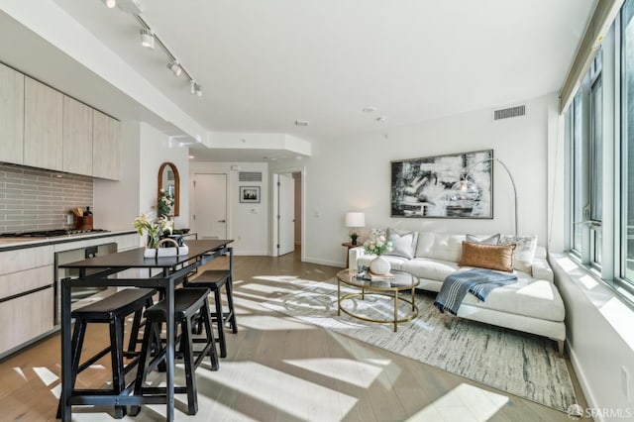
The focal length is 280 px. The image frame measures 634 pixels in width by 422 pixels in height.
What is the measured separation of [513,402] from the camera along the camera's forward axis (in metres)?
1.75

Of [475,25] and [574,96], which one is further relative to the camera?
[574,96]

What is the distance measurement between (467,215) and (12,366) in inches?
201

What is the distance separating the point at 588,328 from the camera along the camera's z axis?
6.06 ft

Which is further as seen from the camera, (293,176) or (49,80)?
(293,176)

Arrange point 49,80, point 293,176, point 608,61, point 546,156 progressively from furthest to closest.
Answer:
point 293,176, point 546,156, point 49,80, point 608,61

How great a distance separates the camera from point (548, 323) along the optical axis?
7.84 feet

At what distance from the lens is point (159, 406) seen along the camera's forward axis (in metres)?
1.74

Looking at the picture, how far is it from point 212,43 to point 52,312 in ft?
9.19

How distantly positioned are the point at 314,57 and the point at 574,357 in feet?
10.9

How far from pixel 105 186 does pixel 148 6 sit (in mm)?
2740

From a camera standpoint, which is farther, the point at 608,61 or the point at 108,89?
the point at 108,89

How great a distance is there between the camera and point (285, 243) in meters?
7.23

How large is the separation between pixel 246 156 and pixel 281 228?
1.98 m

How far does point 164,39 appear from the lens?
2430 mm

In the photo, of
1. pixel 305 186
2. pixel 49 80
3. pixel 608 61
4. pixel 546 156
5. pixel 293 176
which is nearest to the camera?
pixel 608 61

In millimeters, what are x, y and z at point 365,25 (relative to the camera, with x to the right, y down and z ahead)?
(384, -1485, 2256)

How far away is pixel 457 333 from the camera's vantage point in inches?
107

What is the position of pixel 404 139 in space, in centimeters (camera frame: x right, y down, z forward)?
(151, -124, 487)

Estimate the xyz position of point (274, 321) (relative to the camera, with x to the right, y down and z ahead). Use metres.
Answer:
(-0.44, 1.16, 2.97)

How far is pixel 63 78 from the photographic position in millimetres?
2607

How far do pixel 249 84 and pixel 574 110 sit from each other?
3812mm

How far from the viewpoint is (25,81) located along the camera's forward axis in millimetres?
2523
